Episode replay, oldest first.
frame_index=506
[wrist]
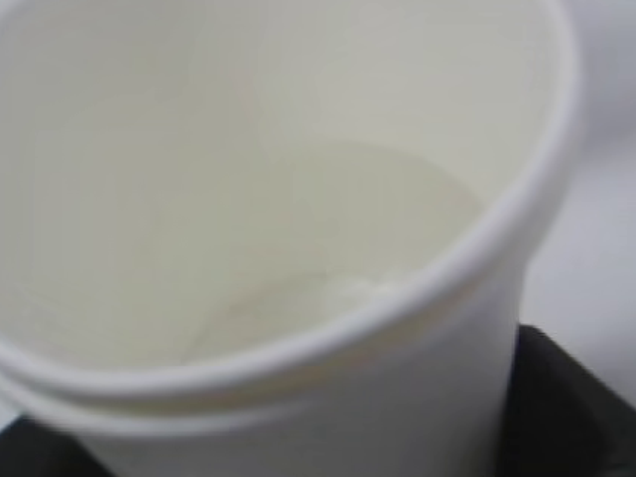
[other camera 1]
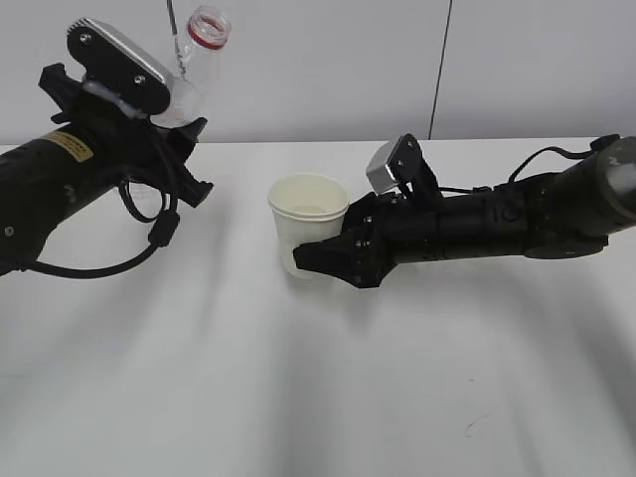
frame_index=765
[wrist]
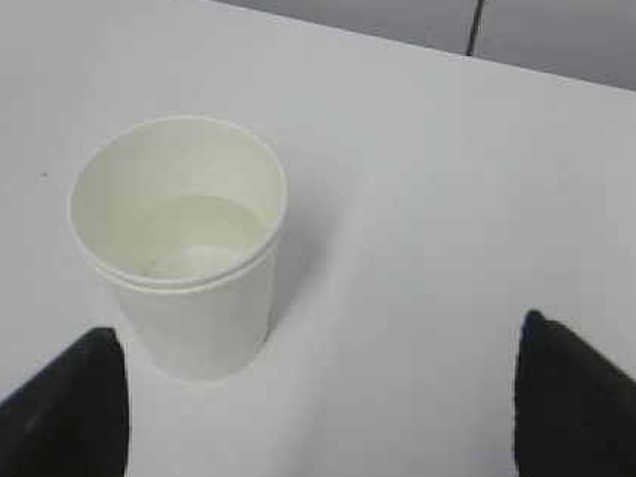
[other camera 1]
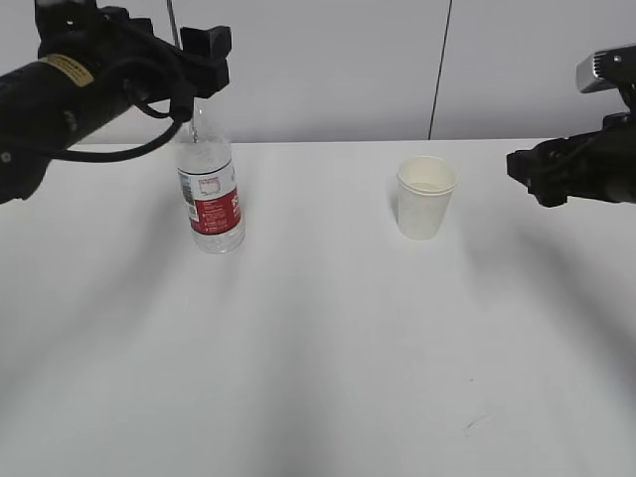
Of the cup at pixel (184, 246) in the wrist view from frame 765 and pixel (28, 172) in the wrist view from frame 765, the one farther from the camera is pixel (28, 172) in the wrist view from frame 765.
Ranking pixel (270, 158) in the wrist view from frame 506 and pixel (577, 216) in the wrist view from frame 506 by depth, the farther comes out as pixel (577, 216) in the wrist view from frame 506.
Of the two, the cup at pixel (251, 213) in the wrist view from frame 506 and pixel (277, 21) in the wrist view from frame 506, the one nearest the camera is pixel (277, 21) in the wrist view from frame 506.
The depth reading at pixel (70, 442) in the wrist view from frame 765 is 9.5cm.
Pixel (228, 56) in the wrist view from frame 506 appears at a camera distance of 11.5cm.
